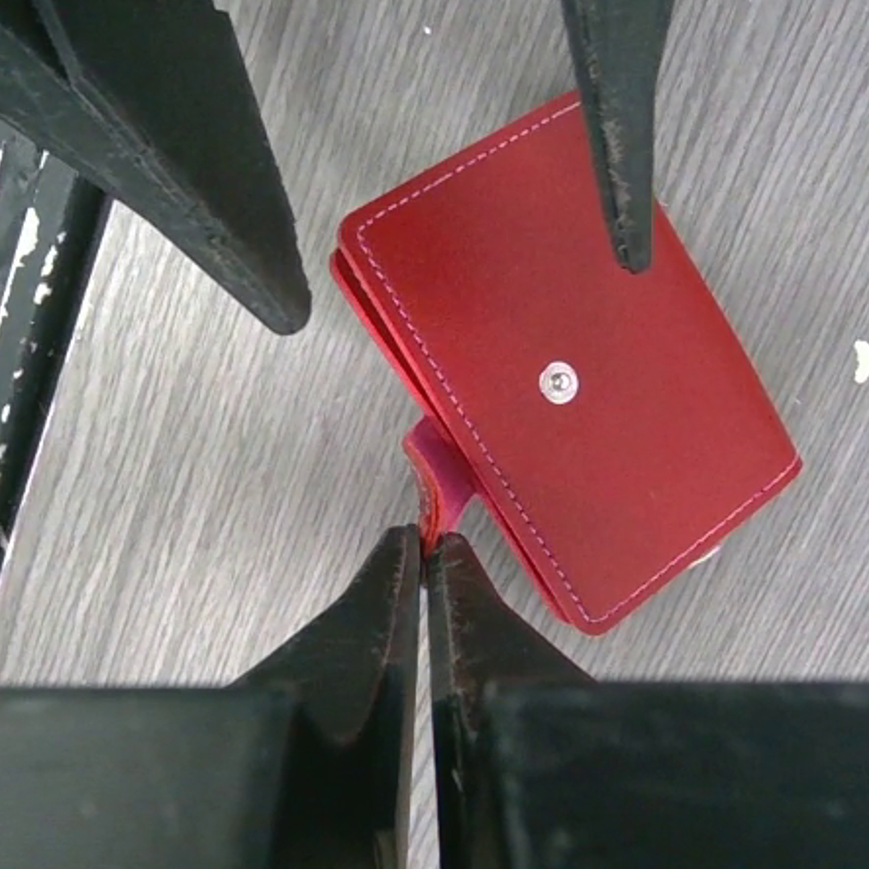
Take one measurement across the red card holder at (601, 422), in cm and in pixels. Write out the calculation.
True size ≈ 10.2 cm
Opposite edges: (429, 171), (662, 583)
Apparent size = √((662 − 429)² + (583 − 171)²) = 473 px
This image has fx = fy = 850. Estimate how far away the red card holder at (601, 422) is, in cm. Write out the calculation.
Depth = focal length × true size / apparent size = 850 × 10.2 / 473 = 18.3 cm
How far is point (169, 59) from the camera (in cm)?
13.1
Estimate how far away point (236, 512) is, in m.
0.23
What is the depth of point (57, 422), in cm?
22.1
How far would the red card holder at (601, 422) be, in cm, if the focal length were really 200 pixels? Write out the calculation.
Depth = focal length × true size / apparent size = 200 × 10.2 / 473 = 4.3 cm
